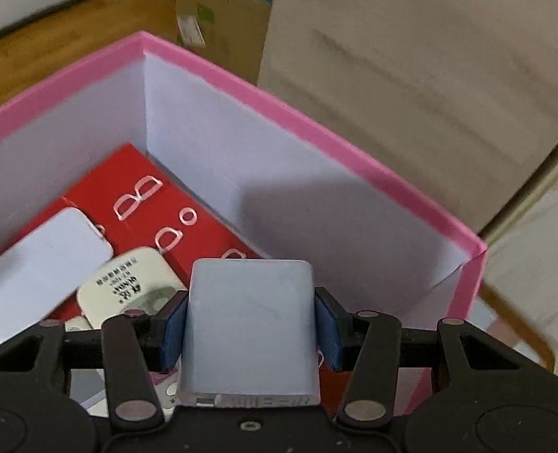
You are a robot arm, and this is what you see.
What depth would a depth sensor at the camera report for the grey slab at (249, 328)?
Answer:
116 millimeters
What depth does the camera see the pink box at (359, 162) at?
Answer:
164 millimeters
I need to know which is nearer the camera, the white remote at (41, 261) or the red carton at (130, 183).
Answer:
the white remote
Would you say the cream remote at (130, 282) sits under 85 millimeters away from the camera? Reply YES or NO.
Answer:
NO
